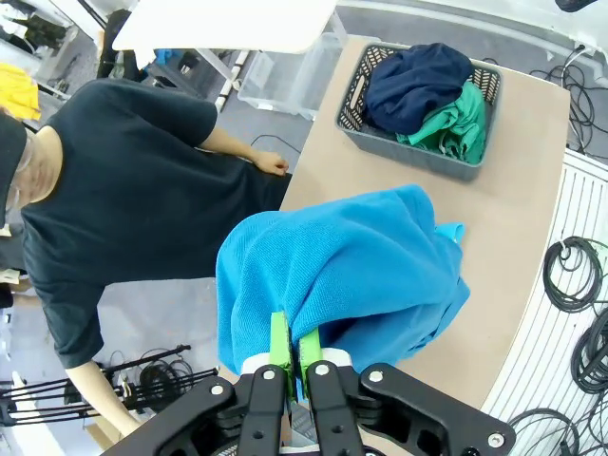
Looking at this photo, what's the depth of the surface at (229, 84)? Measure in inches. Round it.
83 inches.
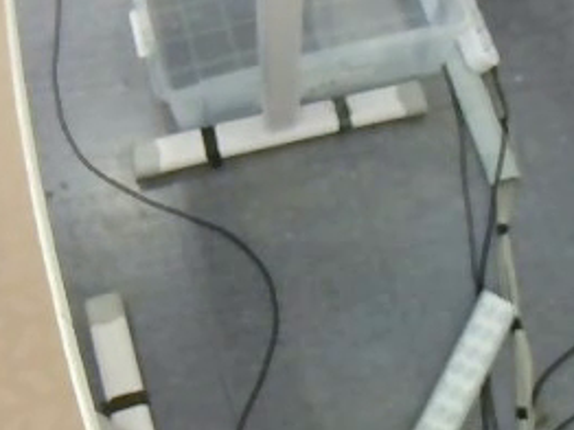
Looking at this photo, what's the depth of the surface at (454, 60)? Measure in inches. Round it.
56 inches.
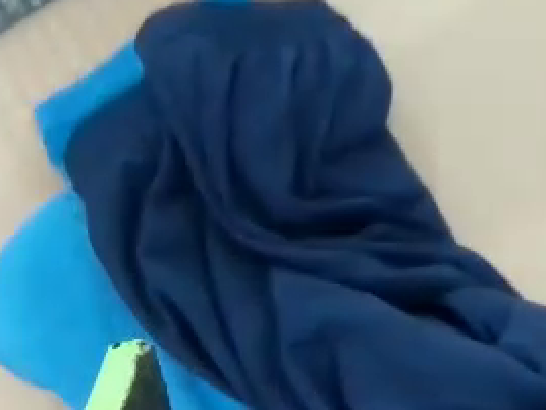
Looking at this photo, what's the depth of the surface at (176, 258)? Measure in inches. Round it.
13 inches.
